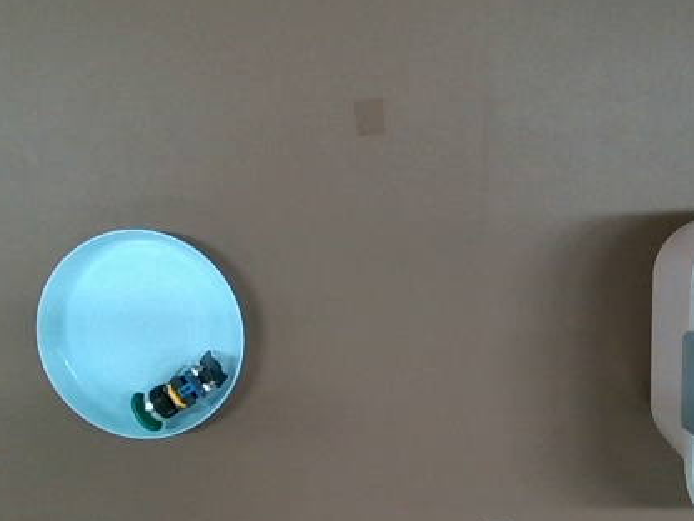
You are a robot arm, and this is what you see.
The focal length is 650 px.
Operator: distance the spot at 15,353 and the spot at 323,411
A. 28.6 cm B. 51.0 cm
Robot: A
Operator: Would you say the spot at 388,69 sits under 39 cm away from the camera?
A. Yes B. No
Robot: B
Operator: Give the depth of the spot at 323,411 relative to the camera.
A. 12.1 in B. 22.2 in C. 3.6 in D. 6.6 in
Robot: B
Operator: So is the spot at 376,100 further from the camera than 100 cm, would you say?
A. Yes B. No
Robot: B
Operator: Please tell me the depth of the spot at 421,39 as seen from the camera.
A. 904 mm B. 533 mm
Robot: B
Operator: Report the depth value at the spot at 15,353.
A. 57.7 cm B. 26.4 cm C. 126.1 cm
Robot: A
